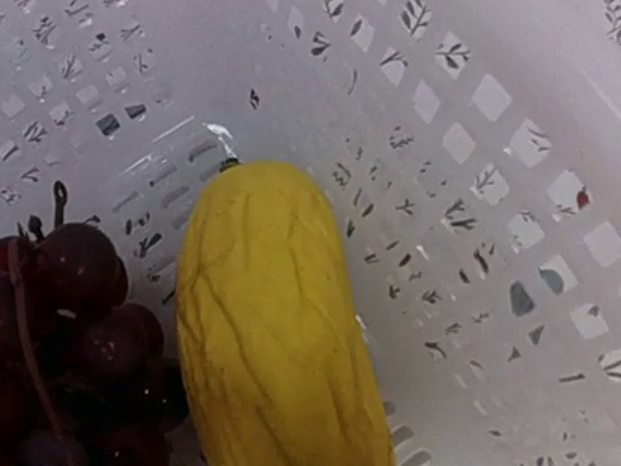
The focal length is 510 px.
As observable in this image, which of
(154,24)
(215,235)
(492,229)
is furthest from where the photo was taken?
(154,24)

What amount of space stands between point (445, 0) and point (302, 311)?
0.07 metres

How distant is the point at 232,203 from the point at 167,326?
5.8 cm

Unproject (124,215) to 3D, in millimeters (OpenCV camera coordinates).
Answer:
(-65, -7, 171)

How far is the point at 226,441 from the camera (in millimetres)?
107

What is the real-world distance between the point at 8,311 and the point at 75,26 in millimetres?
80

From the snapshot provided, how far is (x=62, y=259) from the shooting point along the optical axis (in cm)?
11.1

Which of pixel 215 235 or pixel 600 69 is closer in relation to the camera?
pixel 600 69

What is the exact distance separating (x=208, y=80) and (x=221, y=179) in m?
0.05

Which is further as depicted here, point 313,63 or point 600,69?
point 313,63

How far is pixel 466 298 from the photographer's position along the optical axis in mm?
111

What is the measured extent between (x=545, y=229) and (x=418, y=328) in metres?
0.06

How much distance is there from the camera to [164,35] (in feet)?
0.48

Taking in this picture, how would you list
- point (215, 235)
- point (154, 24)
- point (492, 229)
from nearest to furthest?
point (492, 229) → point (215, 235) → point (154, 24)

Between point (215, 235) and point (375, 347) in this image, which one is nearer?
point (215, 235)

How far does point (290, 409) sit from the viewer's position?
10.2 cm

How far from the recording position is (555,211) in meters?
0.08

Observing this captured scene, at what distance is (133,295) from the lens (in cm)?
16.2

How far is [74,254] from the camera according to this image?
113mm

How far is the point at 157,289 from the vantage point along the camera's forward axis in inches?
6.40

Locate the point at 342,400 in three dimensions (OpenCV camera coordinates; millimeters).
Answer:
(6, 36, 106)

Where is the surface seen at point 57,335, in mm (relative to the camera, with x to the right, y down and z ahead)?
(-61, 23, 112)

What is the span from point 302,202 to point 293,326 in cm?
3.1
